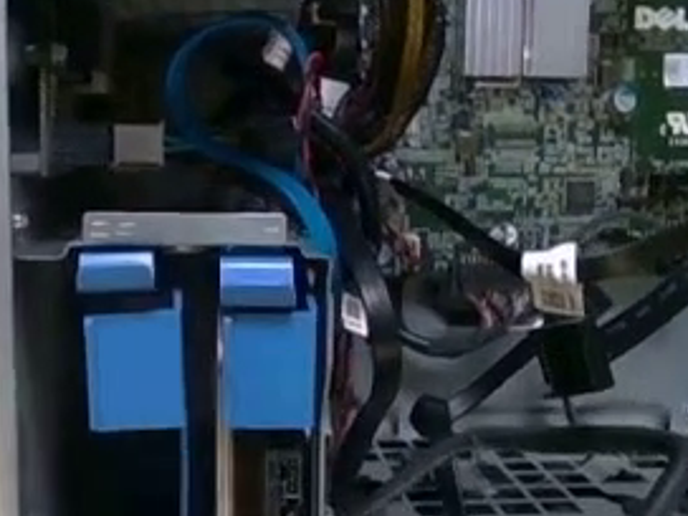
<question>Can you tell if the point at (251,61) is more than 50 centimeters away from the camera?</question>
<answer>no</answer>
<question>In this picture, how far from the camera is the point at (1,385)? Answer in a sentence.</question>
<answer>Measured from the camera, the point at (1,385) is 20.0 centimeters away.</answer>
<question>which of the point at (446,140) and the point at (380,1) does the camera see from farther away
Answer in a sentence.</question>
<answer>Comparing the point at (446,140) with the point at (380,1), the object at greater depth is the point at (446,140).</answer>
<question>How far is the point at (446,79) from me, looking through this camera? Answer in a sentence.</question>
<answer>From the viewpoint of this photo, the point at (446,79) is 35.3 centimeters away.</answer>
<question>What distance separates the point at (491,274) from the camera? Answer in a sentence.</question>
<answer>Judging by eye, the point at (491,274) is 36.0 centimeters from the camera.</answer>
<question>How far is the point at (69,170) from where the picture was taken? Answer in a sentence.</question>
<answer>In camera coordinates, the point at (69,170) has a depth of 22.7 centimeters.</answer>
